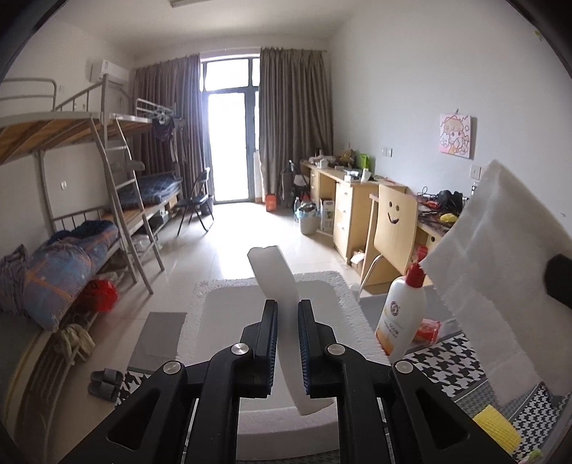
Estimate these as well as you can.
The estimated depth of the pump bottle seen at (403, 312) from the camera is 260 mm.
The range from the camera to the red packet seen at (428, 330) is 316 mm.
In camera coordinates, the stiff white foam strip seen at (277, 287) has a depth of 122 mm.
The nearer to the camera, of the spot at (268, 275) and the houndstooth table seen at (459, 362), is the spot at (268, 275).
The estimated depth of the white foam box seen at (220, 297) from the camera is 229 mm.
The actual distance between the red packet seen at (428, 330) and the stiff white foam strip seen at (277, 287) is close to 360 mm.
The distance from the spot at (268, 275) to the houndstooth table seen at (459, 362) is 402 mm.
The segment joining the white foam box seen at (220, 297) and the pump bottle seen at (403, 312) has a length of 237 mm.
